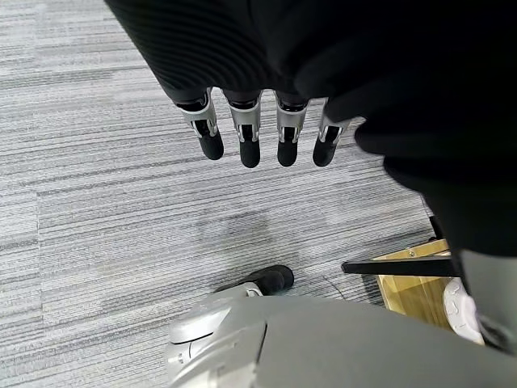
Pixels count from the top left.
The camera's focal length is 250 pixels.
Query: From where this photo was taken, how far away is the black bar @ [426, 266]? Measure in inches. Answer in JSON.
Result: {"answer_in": 13.4}
